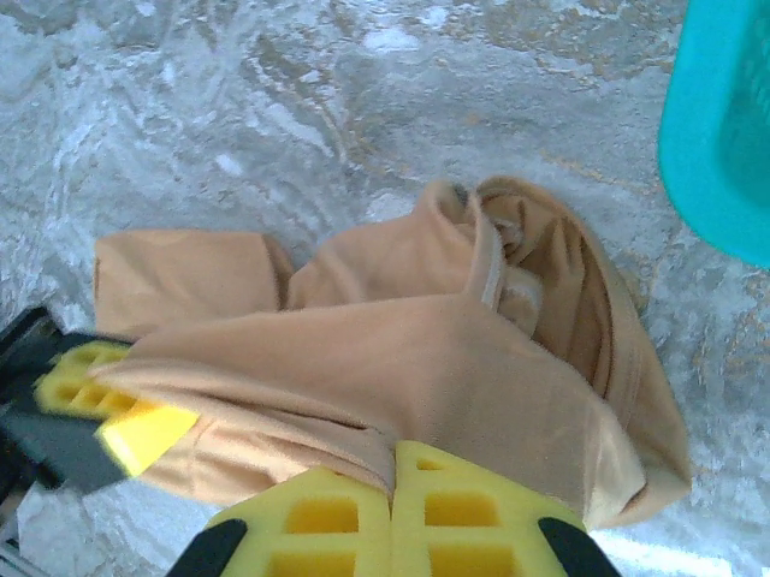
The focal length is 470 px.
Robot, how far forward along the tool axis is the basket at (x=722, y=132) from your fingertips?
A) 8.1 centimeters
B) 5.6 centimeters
B
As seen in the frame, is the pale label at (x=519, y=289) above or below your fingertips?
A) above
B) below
A
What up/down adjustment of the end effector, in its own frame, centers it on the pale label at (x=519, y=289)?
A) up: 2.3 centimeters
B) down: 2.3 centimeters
B
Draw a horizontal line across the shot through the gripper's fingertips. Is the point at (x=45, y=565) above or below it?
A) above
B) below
B
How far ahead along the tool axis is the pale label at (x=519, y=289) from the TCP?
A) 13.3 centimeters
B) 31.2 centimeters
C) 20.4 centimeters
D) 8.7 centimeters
A
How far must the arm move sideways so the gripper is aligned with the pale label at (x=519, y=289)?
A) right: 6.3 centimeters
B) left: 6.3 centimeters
A
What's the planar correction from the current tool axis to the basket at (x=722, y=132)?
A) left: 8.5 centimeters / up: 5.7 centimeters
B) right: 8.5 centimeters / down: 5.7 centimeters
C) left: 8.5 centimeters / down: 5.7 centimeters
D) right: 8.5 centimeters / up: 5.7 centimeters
D
